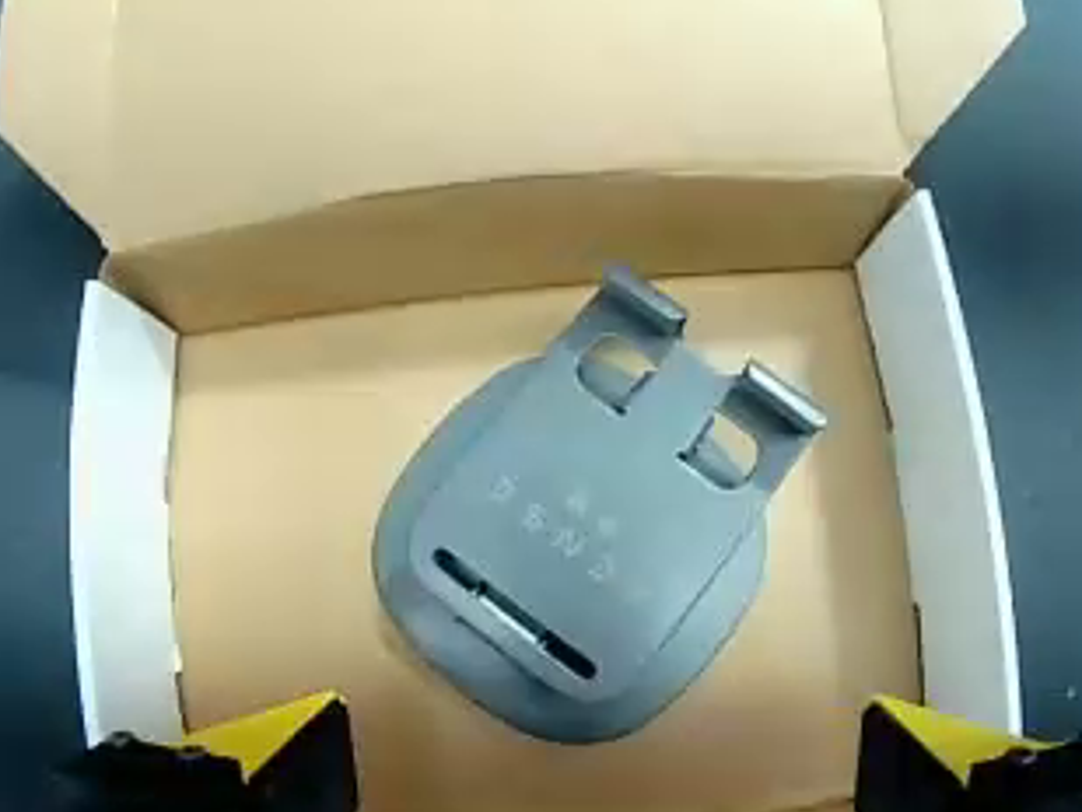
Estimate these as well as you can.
How far should the jaws open to grab the grey phone stand? 8.3 cm.
What is the distance between the open box near (120, 502) and the grey phone stand near (576, 547), measured point to point? 10.8 cm.
